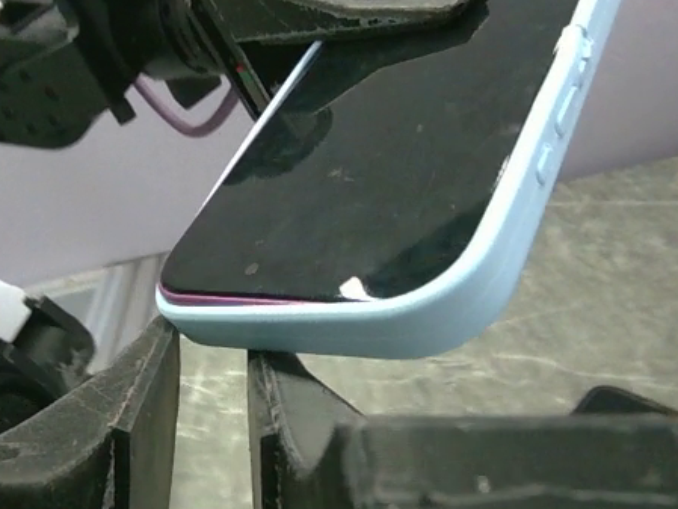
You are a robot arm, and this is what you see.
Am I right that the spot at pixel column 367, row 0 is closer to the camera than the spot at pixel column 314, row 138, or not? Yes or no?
No.
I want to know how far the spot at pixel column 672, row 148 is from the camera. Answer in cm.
74.0 centimetres.
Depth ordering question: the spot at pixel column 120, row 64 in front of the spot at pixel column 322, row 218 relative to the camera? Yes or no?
No.
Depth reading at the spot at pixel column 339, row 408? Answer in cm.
9.4 centimetres.
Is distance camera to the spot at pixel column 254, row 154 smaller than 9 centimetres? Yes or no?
No.
